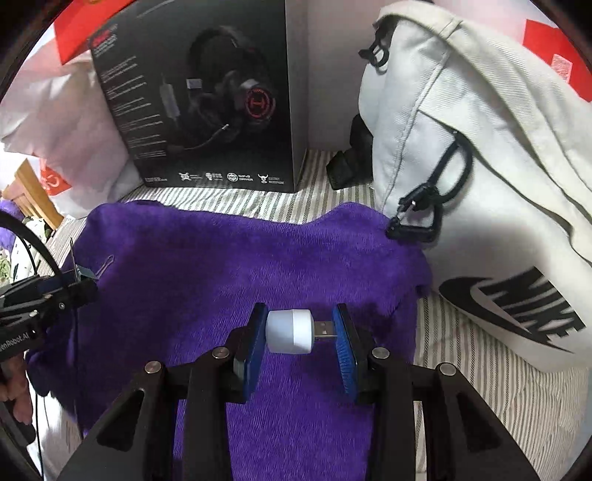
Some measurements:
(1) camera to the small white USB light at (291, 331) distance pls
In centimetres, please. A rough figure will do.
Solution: ~10 cm
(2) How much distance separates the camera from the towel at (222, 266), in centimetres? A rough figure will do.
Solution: ~17 cm
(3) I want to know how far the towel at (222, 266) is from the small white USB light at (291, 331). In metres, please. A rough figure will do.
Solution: ~0.10 m
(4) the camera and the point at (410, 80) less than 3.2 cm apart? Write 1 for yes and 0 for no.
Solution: 0
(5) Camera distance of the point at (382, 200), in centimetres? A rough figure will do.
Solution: ~15 cm
